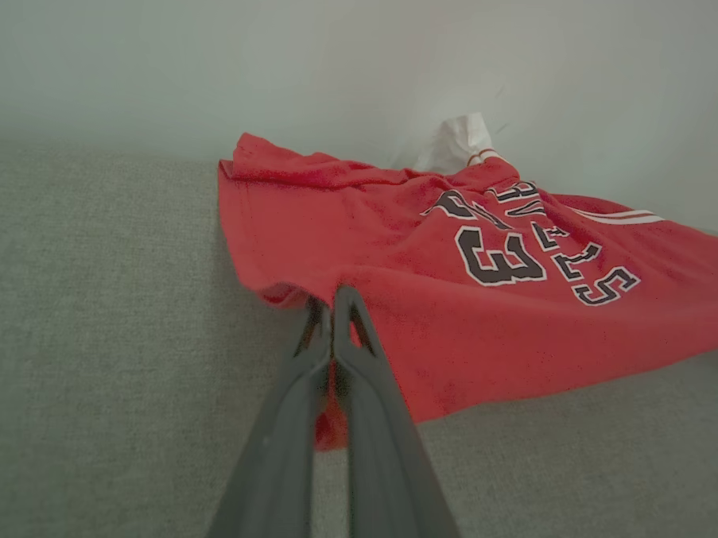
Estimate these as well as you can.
Along the camera's depth axis, how much farther is pixel <437, 89> than pixel <394, 430>? Measure in millimetres. Answer: 318mm
Tell me the distance from the viewpoint to the pale wall at <137, 55>. Measure in millimetres. Answer: 285mm
Depth reading at pixel <514, 243>? Measure in millimetres. Answer: 267mm
From this vantage point, how far off is pixel <162, 400>? Measure in millimetres. Answer: 128mm
What is the direct line distance between the pale wall at <137, 55> and pixel <514, 243>? Measure in millimetres. Answer: 318mm
Please tell me whether pixel <156, 158> or pixel <235, 71> is farther from the camera. Answer: pixel <235, 71>
Give an estimate of the distance between pixel <162, 400> and pixel <323, 36>. Measure in millimetres. Answer: 304mm
